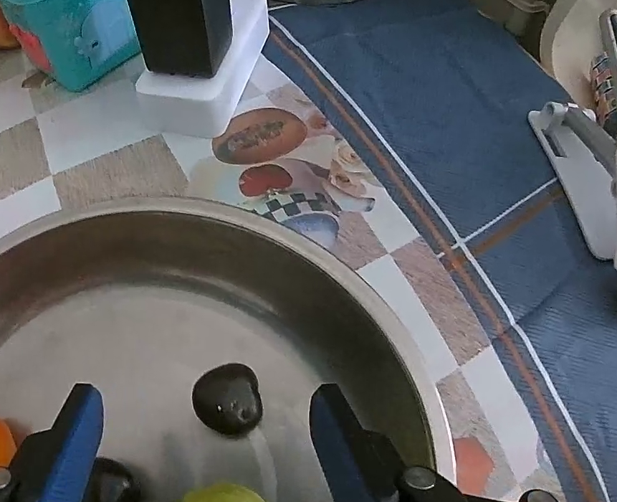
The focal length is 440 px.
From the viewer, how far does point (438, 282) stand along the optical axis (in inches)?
7.84

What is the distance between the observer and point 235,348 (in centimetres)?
17.4

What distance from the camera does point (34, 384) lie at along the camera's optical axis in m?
0.155

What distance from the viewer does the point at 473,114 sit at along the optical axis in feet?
0.850

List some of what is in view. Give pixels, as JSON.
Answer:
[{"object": "white stand", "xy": [584, 200]}]

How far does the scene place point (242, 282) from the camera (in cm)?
17.7

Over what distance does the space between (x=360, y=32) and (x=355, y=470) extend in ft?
0.952

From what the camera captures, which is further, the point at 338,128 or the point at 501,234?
the point at 338,128

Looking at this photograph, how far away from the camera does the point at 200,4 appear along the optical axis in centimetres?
16.8

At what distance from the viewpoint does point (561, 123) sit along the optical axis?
0.256 m

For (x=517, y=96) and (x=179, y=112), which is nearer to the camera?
(x=179, y=112)

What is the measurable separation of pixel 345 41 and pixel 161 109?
0.142 m

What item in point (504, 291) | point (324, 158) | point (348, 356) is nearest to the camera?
point (348, 356)

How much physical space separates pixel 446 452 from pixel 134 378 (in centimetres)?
12.5

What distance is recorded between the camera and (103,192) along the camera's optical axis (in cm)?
20.5

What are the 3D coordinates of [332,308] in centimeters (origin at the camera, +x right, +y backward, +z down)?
(0.9, -16.3, 2.1)

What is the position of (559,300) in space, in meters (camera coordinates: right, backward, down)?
(0.134, -0.203, 0.022)

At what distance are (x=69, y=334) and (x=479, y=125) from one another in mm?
257
